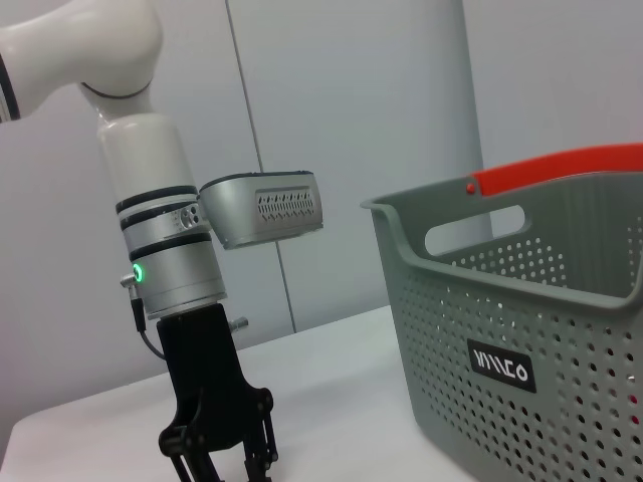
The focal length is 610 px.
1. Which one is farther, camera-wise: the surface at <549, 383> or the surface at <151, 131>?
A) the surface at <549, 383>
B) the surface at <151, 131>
B)
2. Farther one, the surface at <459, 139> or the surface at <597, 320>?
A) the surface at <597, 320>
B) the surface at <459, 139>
B)
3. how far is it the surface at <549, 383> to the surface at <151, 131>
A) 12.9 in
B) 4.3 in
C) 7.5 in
A)
